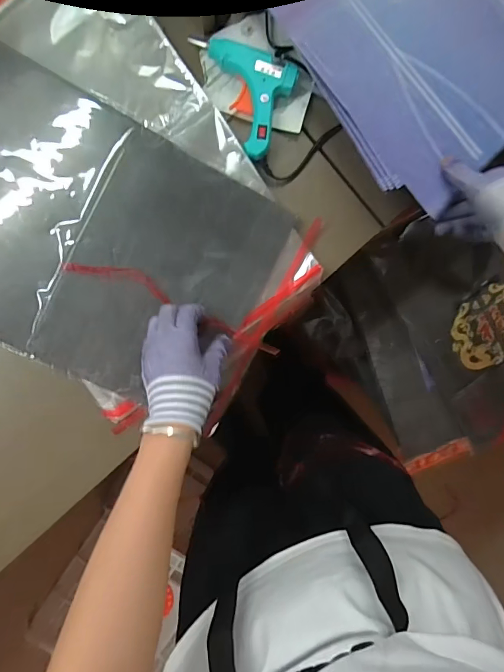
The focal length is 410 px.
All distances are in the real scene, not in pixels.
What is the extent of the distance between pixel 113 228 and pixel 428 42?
41.9 centimetres

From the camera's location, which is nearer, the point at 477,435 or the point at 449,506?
the point at 477,435

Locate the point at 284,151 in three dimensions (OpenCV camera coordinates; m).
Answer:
(0.038, -0.218, 0.487)

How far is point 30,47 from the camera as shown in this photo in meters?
0.45

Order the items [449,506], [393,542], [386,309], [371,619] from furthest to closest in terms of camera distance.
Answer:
[449,506], [386,309], [393,542], [371,619]

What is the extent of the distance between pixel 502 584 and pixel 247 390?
0.97m

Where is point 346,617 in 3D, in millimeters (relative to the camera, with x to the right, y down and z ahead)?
(75, 222, 327)

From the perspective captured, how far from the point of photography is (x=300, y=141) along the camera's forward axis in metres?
0.49

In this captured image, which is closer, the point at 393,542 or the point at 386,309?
the point at 393,542

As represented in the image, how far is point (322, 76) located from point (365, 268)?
0.30 metres

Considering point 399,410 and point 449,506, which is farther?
point 449,506

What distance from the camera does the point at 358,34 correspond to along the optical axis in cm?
46.4

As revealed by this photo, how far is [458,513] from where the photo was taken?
136.3 centimetres

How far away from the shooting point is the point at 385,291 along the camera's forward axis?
0.67 meters

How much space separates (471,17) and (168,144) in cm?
38.0

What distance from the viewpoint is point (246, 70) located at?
1.484 feet

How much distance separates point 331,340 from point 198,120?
0.44 metres

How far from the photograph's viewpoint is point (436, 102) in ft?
1.58

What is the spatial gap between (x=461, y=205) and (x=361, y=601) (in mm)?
429

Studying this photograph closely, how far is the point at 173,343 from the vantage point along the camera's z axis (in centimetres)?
41.7

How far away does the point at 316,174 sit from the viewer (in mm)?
494

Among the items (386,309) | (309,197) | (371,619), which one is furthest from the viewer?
(386,309)

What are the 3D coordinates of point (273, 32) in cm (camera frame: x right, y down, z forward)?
(2.4, -34.4, 46.9)
